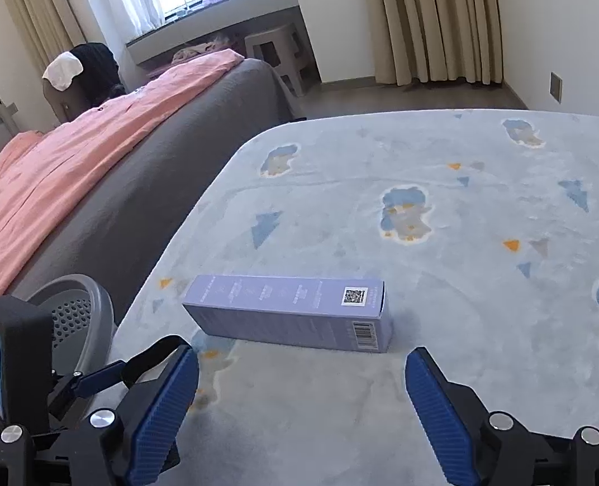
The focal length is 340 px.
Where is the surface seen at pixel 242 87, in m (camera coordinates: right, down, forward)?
(-0.168, -0.462, 0.936)

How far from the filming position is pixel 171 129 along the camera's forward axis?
71.9 cm

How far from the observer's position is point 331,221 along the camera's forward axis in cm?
34.2

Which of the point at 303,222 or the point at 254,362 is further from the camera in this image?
the point at 303,222

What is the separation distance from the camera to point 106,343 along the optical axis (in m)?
0.29

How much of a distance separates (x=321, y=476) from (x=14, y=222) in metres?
0.66

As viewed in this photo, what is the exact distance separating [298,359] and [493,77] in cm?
186.7

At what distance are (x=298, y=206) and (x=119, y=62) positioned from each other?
101.95 inches

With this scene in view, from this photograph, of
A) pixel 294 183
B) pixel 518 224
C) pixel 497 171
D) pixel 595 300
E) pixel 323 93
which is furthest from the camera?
pixel 323 93

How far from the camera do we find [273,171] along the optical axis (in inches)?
17.75

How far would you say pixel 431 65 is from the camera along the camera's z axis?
153.7 cm

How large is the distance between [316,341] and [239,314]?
0.188 ft

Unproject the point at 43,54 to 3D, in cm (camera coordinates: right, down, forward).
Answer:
(-203.1, -154.1, 185.2)

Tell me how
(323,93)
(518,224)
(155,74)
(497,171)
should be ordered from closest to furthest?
1. (518,224)
2. (497,171)
3. (323,93)
4. (155,74)

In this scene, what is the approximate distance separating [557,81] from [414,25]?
86.3 cm

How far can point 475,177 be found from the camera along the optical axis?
33.3cm

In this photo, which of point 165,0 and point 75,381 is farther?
point 165,0

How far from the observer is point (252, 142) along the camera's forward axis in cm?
54.4

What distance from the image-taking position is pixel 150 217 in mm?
625

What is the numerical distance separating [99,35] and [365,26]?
1905mm

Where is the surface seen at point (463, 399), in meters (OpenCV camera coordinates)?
(0.045, 0.042, 0.079)

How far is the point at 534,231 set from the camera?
0.847ft
